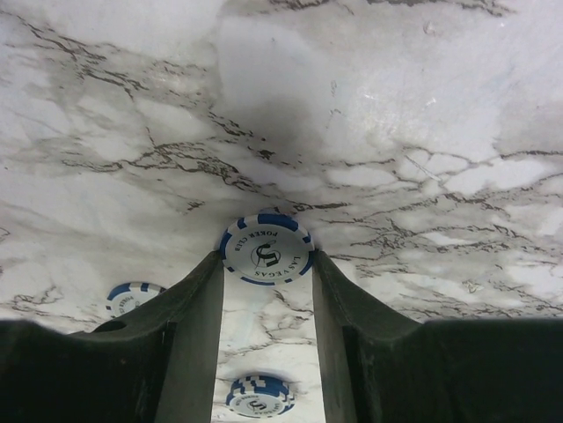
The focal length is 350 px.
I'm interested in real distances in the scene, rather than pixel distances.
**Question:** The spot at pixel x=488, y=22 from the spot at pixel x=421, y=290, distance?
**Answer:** 114 millimeters.

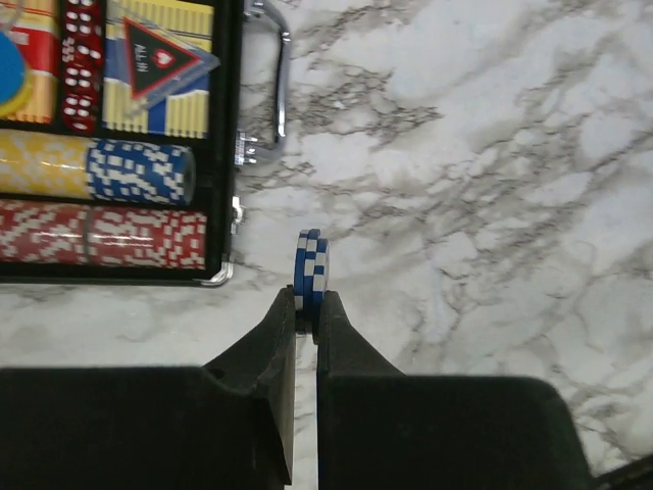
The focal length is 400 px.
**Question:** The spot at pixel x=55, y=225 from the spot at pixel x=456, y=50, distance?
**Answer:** 335 millimeters.

